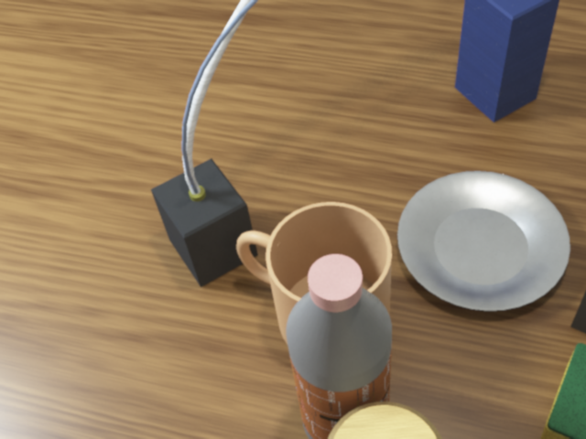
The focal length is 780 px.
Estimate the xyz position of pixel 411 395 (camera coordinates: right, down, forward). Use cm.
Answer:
(9.1, 13.5, 59.9)

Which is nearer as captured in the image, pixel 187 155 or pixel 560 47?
pixel 187 155

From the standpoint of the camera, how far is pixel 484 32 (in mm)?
694

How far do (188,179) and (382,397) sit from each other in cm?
22.7

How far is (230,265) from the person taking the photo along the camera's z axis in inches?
26.46

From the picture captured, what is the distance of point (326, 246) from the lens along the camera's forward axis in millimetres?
640

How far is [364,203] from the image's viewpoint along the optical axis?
2.332 feet

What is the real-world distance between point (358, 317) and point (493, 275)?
0.241 metres

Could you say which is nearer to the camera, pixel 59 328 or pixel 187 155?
pixel 187 155

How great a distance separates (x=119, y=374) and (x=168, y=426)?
0.063 m

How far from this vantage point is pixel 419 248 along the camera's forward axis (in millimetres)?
664

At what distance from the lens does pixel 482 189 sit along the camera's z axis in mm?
695

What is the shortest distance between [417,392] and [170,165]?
0.323 metres

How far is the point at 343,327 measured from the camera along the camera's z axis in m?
0.446

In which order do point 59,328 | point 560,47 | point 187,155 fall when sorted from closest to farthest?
point 187,155
point 59,328
point 560,47

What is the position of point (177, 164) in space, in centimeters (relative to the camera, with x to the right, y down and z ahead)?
(-11.1, -5.3, 75.7)

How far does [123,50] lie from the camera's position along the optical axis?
86.0cm
